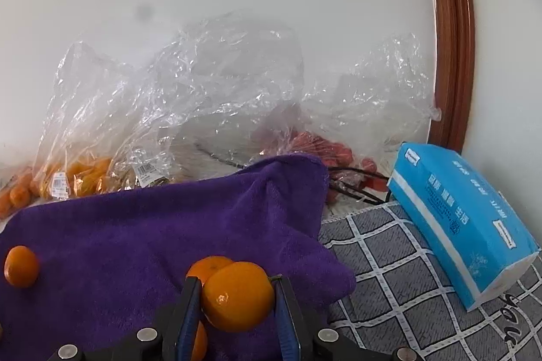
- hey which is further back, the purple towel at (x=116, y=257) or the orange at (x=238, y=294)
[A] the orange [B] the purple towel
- [B]
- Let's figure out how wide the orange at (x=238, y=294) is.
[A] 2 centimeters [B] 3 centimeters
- [B]
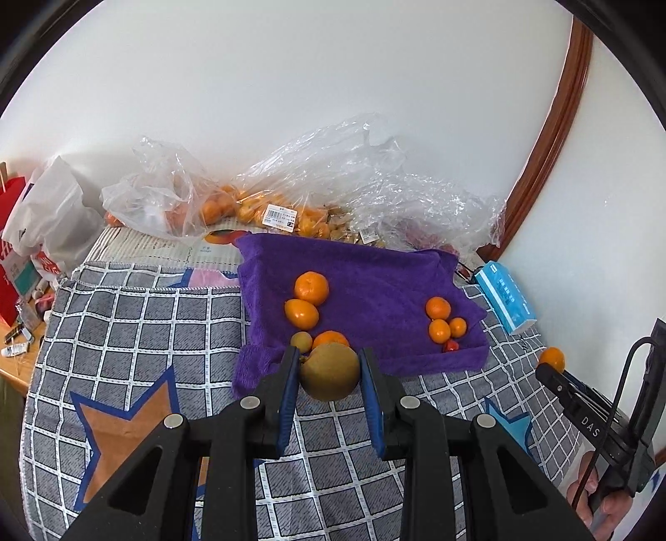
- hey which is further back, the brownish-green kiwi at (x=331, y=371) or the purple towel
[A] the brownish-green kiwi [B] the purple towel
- [B]
